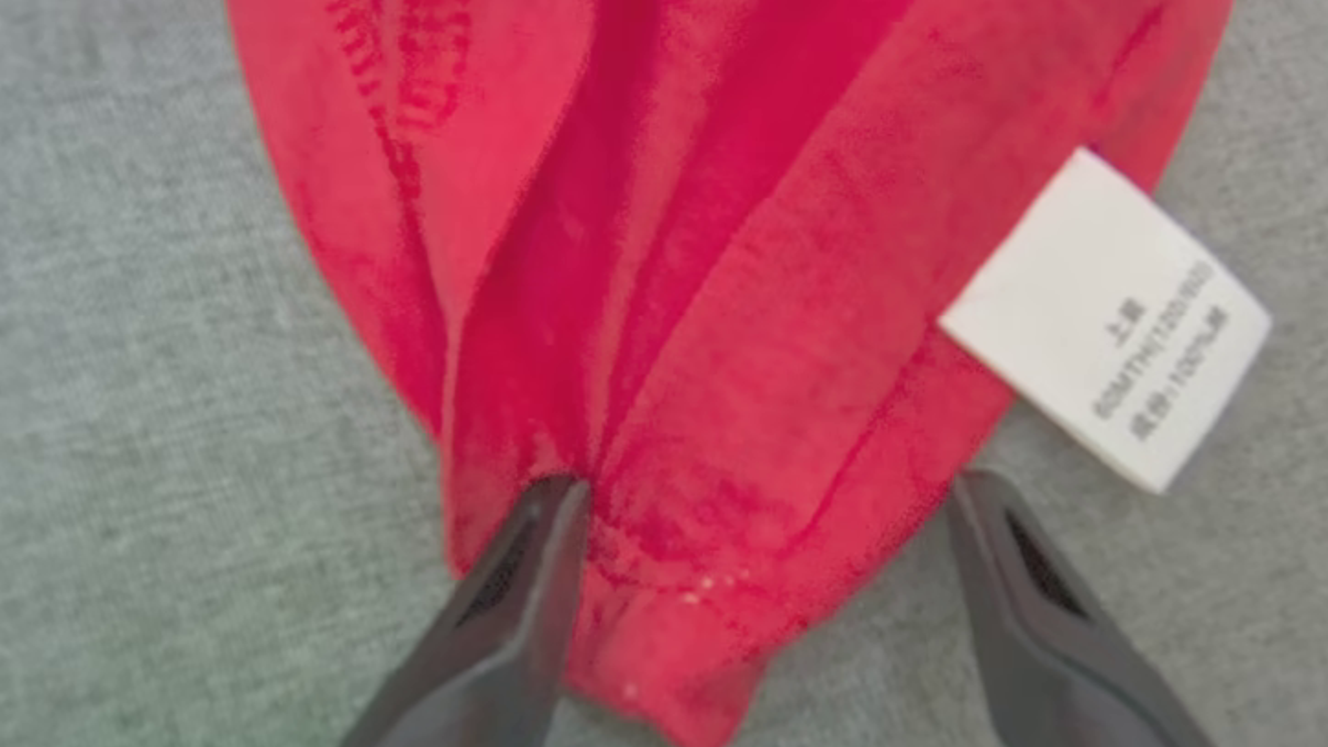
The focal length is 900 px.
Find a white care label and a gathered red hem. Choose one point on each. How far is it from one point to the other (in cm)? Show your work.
White care label: at (1106, 322), depth ≈ 11.2 cm
Gathered red hem: at (714, 98), depth ≈ 10.9 cm
Offset across the image ≈ 5.6 cm
Depth offset = 11.2 - 10.9 = 0.3 cm
Straight-line distance = sqrt(offset across the image^2 + depth offset^2) = sqrt(5.6^2 + 0.3^2) = 5.6 cm
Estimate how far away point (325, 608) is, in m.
0.085
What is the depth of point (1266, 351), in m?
0.123
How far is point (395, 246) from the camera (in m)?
0.094
